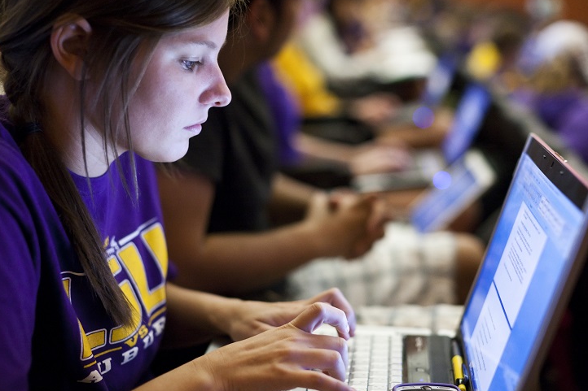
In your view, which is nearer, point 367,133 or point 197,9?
point 197,9

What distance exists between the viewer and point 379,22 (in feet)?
23.4

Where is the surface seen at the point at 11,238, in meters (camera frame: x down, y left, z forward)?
(0.04, 0.28, 0.63)

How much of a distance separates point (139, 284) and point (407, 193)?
4.95 feet

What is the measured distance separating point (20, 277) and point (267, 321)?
38cm

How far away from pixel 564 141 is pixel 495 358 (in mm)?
2256

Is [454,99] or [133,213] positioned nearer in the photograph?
[133,213]

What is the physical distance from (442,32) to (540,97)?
12.0 feet

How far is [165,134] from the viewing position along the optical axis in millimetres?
754

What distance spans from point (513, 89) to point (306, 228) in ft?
10.9

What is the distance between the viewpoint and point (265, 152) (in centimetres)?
147

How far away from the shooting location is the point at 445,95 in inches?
140

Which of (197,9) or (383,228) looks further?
(383,228)

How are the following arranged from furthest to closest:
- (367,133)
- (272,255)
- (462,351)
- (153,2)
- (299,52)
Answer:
1. (299,52)
2. (367,133)
3. (272,255)
4. (462,351)
5. (153,2)

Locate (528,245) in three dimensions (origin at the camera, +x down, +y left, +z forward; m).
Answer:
(0.05, -0.25, 0.66)

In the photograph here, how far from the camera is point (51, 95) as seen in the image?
74cm

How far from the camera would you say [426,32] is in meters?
6.69

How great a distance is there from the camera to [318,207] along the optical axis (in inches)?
64.9

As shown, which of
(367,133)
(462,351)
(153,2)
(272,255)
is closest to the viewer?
(153,2)

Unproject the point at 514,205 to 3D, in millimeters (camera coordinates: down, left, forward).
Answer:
(12, -278, 788)

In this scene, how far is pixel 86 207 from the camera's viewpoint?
0.77 m

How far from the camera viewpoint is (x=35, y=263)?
668mm

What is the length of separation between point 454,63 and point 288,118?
157cm
